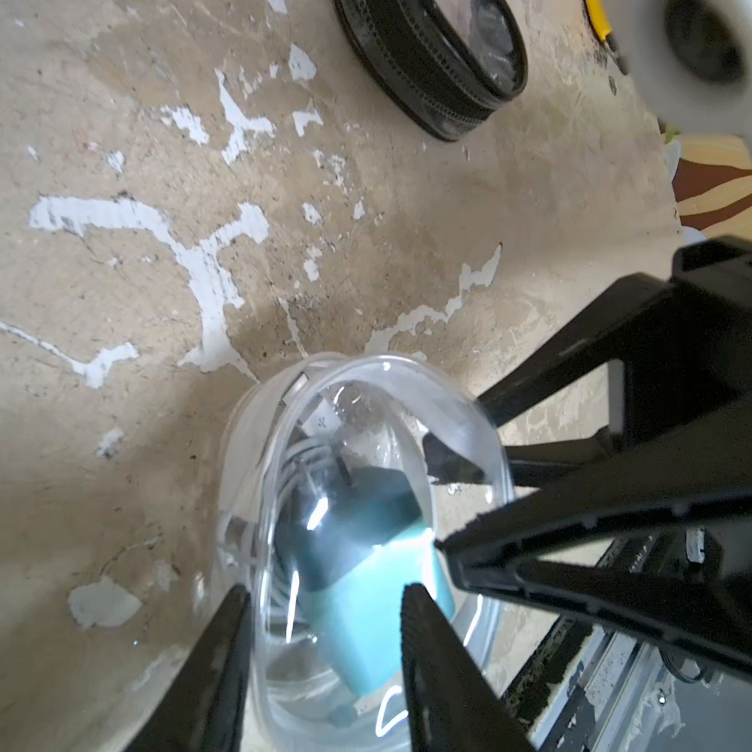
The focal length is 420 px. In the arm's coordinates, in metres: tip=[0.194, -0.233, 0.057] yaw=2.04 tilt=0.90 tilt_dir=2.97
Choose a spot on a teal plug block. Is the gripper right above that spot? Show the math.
Teal plug block: pixel (370, 586)
Going straight down, the gripper lands at: (286, 592)
Error right in the picture ~ 0.018 m
Error up in the picture ~ 0.001 m
Picture right, in the arm's axes = (cos(yaw), sin(yaw)) = (cos(2.04), sin(2.04)) = (-0.452, 0.892)
Picture up, in the arm's axes = (-sin(yaw), cos(yaw)) = (-0.892, -0.452)
Move = error right * picture right + error up * picture up = 0.018 * (-0.452, 0.892) + 0.001 * (-0.892, -0.452) = (-0.009, 0.016) m
Goal = tip + move = (0.194, -0.233) + (-0.009, 0.016) = (0.185, -0.217) m
Distance to move = sqrt((-0.009)**2 + 0.016**2) = 0.018 m
Lined up (within 0.02 m)? 0.018 < 0.02, so yes
